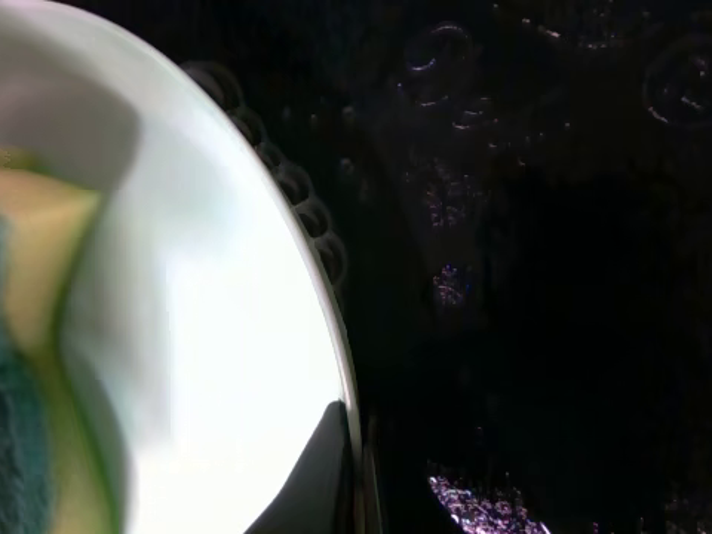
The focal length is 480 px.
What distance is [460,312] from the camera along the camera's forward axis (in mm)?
96

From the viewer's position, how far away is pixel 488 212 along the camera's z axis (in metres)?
0.09

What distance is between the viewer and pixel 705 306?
8.1cm

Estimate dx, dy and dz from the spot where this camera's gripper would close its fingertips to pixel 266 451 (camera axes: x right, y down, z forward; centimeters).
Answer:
(-1.9, 0.7, 1.2)

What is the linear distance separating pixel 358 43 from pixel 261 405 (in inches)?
3.14

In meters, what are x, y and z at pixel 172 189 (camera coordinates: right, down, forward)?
(-0.042, -0.018, 0.108)

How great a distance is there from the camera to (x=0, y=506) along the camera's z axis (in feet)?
0.35

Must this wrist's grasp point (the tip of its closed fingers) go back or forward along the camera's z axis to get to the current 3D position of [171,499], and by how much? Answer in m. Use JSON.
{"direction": "forward", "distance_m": 0.023}

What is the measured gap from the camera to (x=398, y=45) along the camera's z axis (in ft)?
0.31

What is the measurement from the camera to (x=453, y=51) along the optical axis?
0.09m

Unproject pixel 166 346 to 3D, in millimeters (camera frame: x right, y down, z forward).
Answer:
(-45, 19, 113)

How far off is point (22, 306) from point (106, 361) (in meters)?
0.02

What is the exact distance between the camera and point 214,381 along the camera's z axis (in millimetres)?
109

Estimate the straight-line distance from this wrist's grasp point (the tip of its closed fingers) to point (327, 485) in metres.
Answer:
0.03

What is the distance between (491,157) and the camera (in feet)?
0.30

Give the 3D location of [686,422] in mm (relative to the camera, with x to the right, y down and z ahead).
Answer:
(57, 27, 83)

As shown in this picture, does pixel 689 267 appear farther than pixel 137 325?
No

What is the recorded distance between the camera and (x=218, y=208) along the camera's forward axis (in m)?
0.10

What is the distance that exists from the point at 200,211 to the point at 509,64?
2.75 inches

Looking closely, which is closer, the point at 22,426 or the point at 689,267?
the point at 689,267

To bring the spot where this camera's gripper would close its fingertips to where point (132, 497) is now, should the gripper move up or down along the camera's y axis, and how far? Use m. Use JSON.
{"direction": "down", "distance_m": 0.024}

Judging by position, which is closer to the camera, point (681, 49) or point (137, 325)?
point (681, 49)

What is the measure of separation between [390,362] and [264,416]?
3.1cm

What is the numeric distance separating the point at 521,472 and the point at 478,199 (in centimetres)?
5.4

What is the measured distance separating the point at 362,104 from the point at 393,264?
0.111 feet
